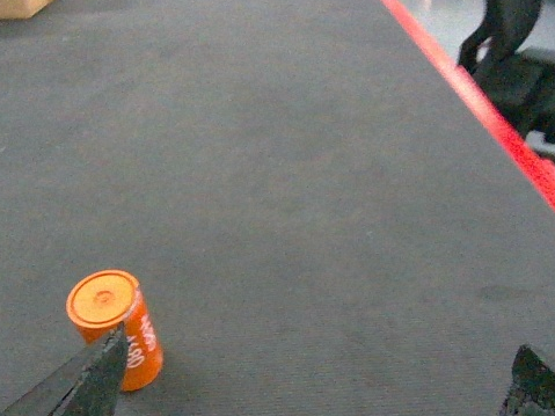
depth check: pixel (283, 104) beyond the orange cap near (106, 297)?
yes
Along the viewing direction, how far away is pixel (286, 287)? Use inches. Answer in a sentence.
From the viewpoint of this photo, pixel (286, 287) is 15.3 inches away.
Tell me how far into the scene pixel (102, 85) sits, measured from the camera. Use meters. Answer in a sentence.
The distance from the camera to pixel (102, 85) is 0.729 meters.
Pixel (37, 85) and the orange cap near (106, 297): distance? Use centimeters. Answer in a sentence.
The 3D distance between pixel (37, 85) and the orange cap near (106, 297) comes to 58.4 centimeters.
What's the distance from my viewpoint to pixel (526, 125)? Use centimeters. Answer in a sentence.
Pixel (526, 125) appears at a camera distance of 140.7 centimeters.
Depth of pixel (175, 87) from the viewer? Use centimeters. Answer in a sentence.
Along the camera's viewing axis, pixel (175, 87) is 71.9 centimeters out.
